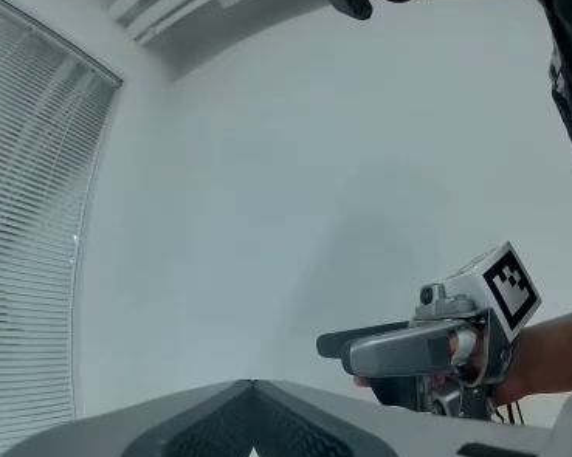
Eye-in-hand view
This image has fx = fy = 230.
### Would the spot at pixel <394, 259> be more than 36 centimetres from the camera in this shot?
Yes.

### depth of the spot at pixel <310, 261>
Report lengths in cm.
Somewhere near 70.1 centimetres.

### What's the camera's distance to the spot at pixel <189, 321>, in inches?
30.8 inches, roughly.

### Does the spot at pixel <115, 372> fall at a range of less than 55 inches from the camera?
Yes.

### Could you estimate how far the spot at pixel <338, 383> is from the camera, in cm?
The depth is 56.5 centimetres.

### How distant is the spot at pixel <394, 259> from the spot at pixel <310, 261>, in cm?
About 24.0 centimetres.

